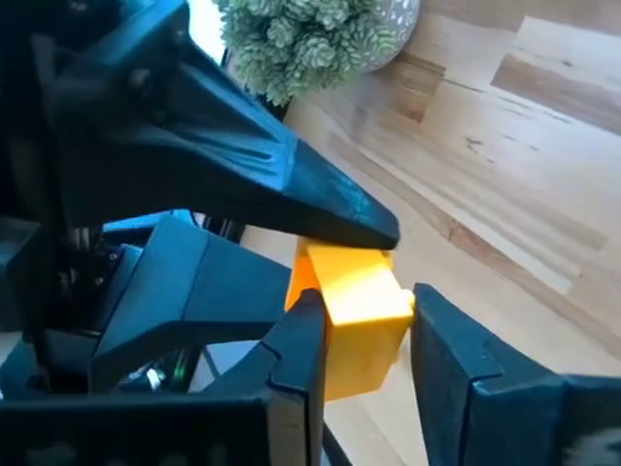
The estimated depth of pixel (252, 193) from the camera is 4.0 inches.
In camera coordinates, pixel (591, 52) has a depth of 8.7 inches.
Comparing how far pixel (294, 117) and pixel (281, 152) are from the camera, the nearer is pixel (281, 152).
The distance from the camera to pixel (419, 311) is 3.5 inches.
